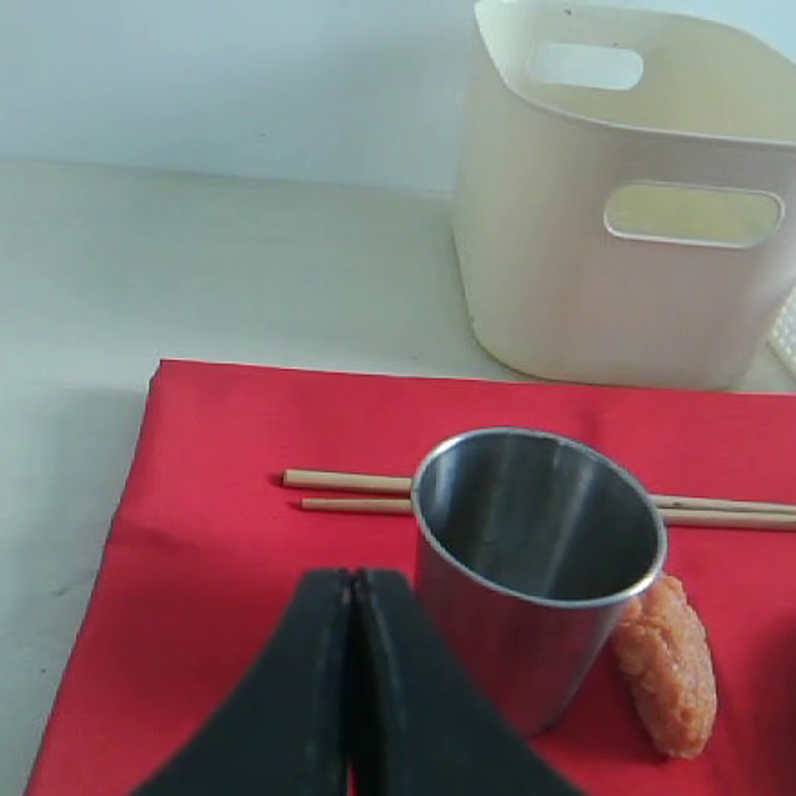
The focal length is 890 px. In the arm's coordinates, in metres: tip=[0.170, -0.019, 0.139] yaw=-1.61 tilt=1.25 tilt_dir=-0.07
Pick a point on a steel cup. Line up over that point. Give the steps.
Steel cup: at (537, 546)
Going straight down, the gripper lands: below the picture
Offset right in the picture ≈ 0.078 m
Offset up in the picture ≈ 0.141 m
Picture right, in the arm's axes = (cos(yaw), sin(yaw)) = (cos(-1.61), sin(-1.61)) = (-0.039, -0.999)
Picture up, in the arm's axes = (-sin(yaw), cos(yaw)) = (0.999, -0.039)
Move = offset right × picture right + offset up × picture up = 0.078 × (-0.039, -0.999) + 0.141 × (0.999, -0.039) = (0.138, -0.083) m
New position = tip + move = (0.170, -0.019) + (0.138, -0.083) = (0.308, -0.102) m
Distance to move = √(0.138² + (-0.083)²) = 0.161 m
Lined up before moving (within 0.02 m)? 0.161 ≥ 0.02, so no
